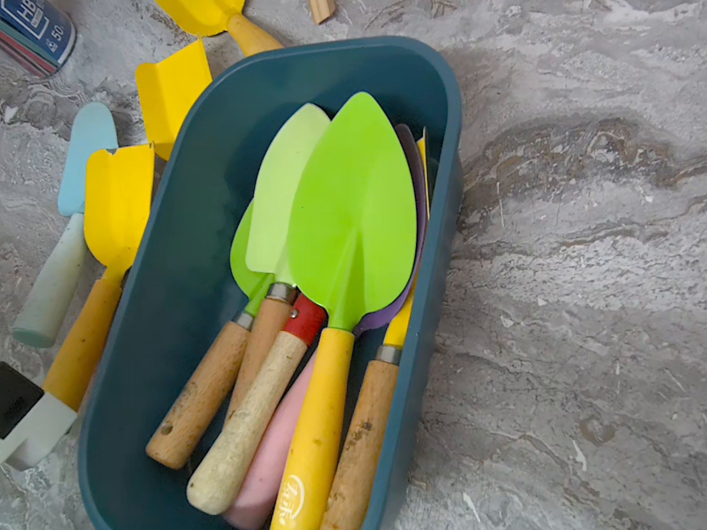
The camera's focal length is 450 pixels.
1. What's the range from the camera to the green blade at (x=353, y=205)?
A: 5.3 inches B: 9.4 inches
B: 9.4 inches
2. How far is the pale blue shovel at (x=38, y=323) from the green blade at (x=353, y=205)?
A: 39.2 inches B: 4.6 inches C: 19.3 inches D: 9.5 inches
D: 9.5 inches
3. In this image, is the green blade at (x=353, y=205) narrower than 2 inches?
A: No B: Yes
A: No
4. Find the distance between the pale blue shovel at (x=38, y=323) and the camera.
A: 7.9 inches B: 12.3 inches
B: 12.3 inches
